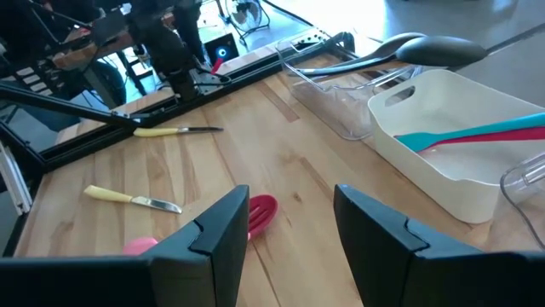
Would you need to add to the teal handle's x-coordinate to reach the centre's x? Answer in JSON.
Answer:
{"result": "no"}
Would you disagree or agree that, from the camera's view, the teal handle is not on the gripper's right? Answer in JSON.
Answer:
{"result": "disagree"}
